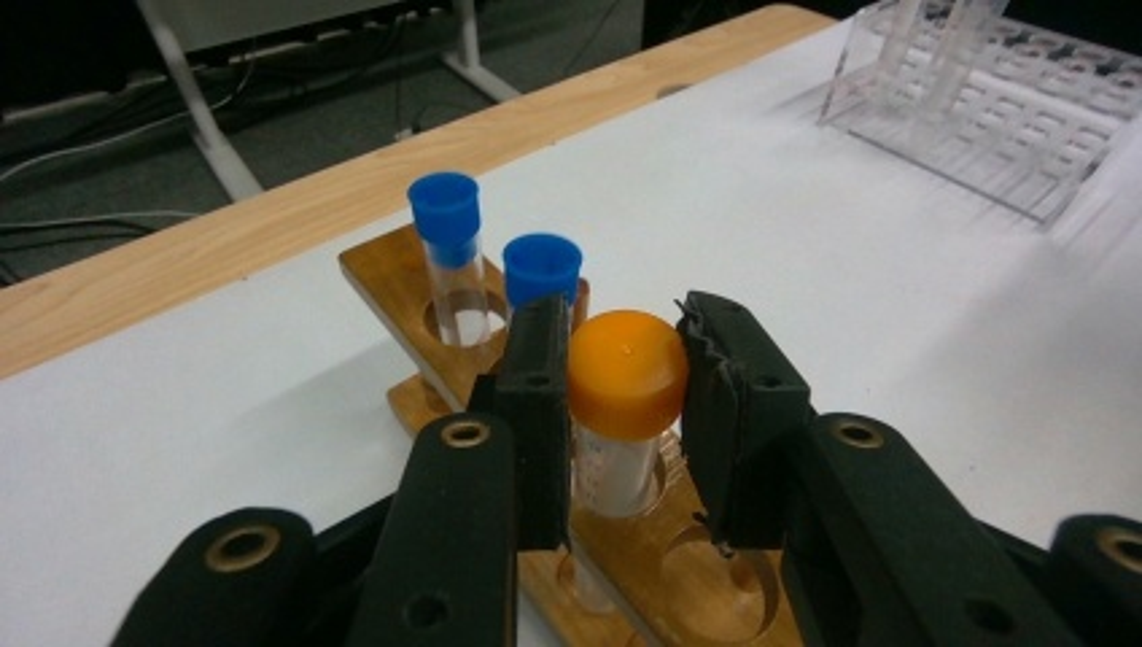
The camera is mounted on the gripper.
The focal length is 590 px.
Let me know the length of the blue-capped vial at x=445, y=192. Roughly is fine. 44 millimeters
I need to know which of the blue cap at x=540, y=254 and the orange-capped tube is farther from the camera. the blue cap
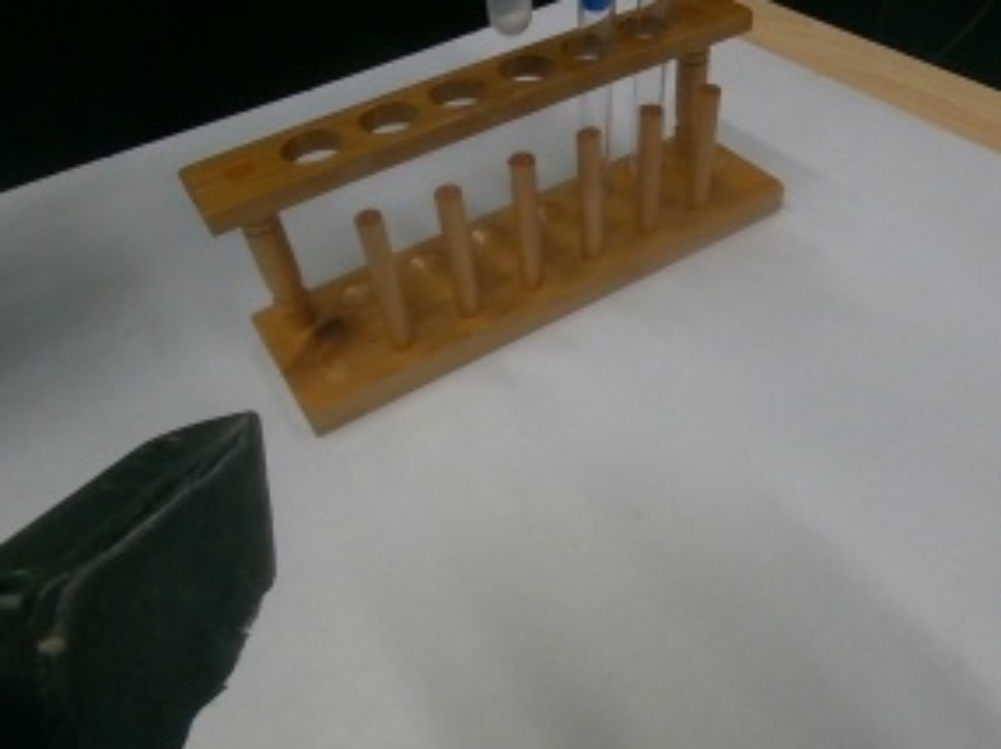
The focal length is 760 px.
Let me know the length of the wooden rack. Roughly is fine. 213 millimeters
